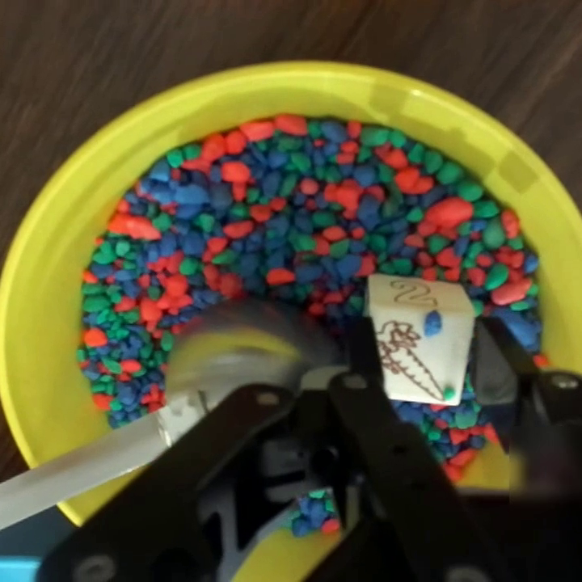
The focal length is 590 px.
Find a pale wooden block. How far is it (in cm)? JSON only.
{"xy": [416, 355], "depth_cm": 17.1}
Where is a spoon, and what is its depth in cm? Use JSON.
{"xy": [62, 477], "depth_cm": 16.9}
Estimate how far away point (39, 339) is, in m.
0.17
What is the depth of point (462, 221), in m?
0.18
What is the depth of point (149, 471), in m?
0.10
